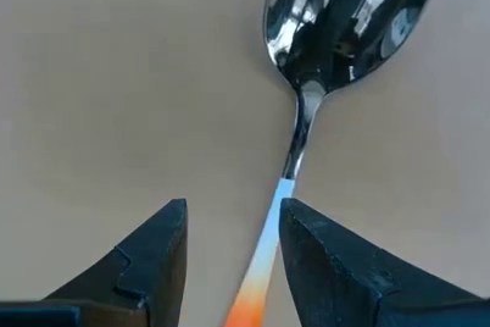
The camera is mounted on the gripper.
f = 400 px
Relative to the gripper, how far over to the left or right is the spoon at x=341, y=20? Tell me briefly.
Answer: Probably 0.02 m to the right.
